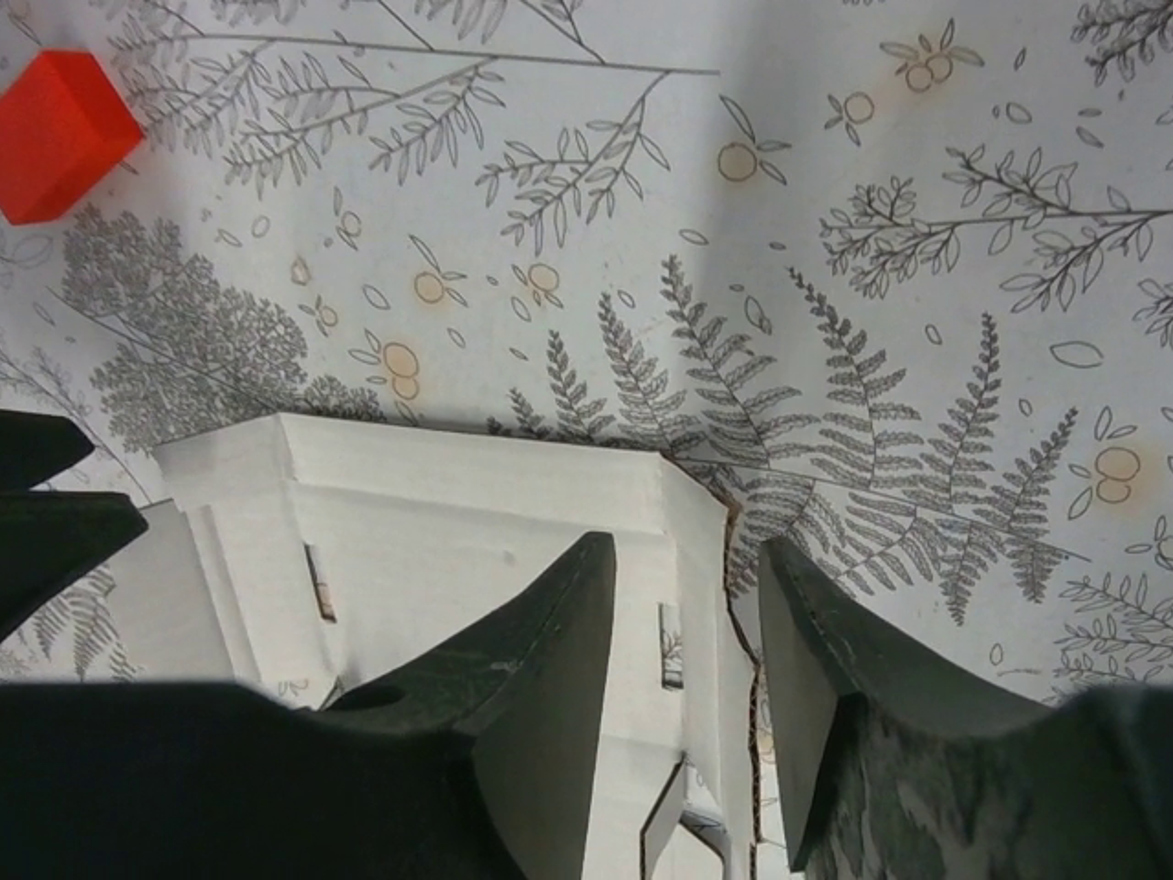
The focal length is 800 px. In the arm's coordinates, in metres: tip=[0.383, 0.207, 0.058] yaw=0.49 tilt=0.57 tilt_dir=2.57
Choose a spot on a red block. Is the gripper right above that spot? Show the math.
Red block: at (52, 136)
Spot straight below the gripper: (752, 443)
Error right in the picture ≈ -0.189 m
Error up in the picture ≈ 0.073 m
Picture right, in the arm's axes = (cos(yaw), sin(yaw)) = (cos(0.49), sin(0.49)) = (0.882, 0.471)
Picture up, in the arm's axes = (-sin(yaw), cos(yaw)) = (-0.471, 0.882)
Move = error right · picture right + error up · picture up = -0.189 · (0.882, 0.471) + 0.073 · (-0.471, 0.882) = (-0.201, -0.025) m
Goal = tip + move = (0.383, 0.207) + (-0.201, -0.025) = (0.182, 0.182) m
Length of the move = √((-0.201)² + (-0.025)²) = 0.203 m
Lined up (within 0.02 m)? 0.203 ≥ 0.02, so no
